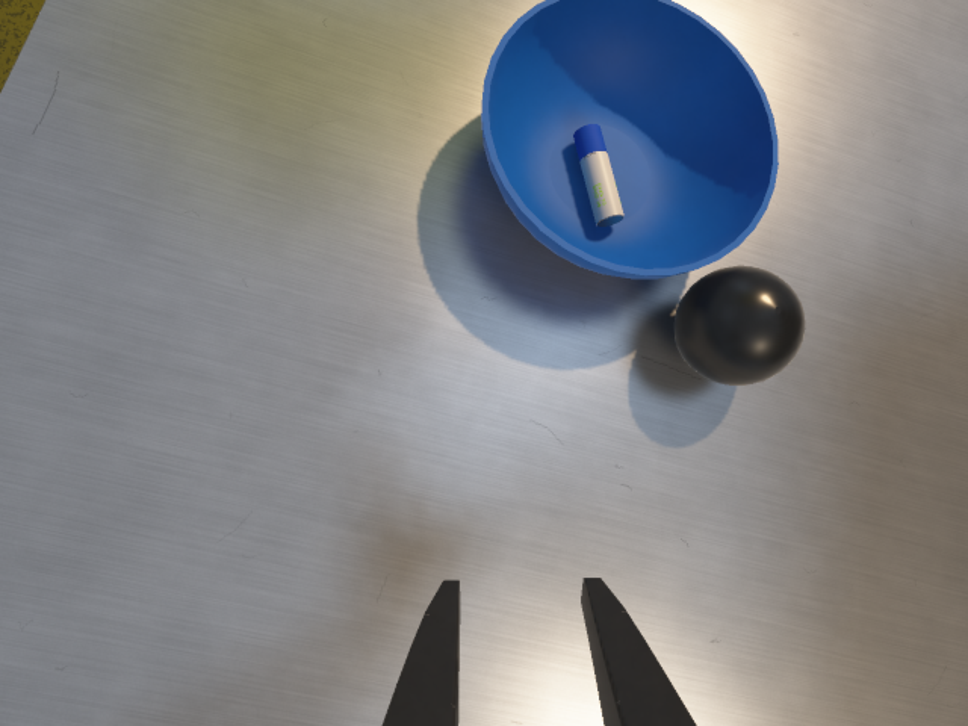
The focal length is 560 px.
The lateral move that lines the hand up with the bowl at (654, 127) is 3.5 in to the right.
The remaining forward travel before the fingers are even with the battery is 8.0 in.
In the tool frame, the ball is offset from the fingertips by 4.1 in to the right, 0.1 in up and 5.2 in forward.
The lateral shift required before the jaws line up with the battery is 2.1 in to the right.
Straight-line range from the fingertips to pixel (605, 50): 10.8 in.
